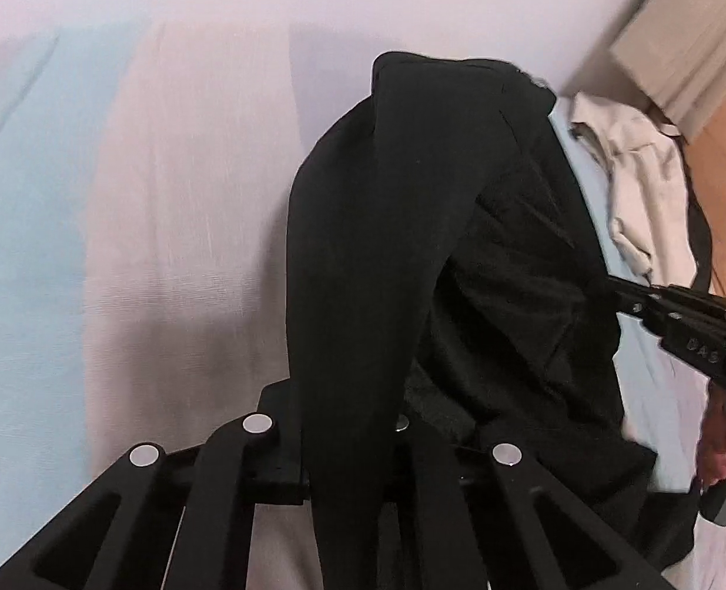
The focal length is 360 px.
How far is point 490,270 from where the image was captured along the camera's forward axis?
200 millimetres

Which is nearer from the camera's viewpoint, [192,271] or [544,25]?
[192,271]

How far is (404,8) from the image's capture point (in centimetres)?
36.0

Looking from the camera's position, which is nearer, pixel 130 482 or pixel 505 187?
pixel 130 482

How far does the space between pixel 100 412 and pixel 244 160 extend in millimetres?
185

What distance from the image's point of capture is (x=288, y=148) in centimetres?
24.9

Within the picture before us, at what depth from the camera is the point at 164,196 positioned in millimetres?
199

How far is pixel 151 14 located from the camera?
0.838 ft

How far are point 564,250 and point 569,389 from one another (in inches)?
3.46

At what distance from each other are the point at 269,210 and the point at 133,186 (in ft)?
0.305

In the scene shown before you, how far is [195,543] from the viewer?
4.4cm

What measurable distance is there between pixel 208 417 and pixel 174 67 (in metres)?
0.278

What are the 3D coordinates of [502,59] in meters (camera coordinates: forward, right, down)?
(0.463, 0.237, -0.366)

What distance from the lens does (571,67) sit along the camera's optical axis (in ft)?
1.631

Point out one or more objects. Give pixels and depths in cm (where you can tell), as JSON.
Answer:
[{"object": "large black garment", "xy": [414, 245]}, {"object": "striped bed sheet", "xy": [63, 235], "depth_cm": 16.2}, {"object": "cream garment", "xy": [638, 175]}]

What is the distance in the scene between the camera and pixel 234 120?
0.784 feet

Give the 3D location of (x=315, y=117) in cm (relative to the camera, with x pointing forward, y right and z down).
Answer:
(26.9, -3.6, -14.4)
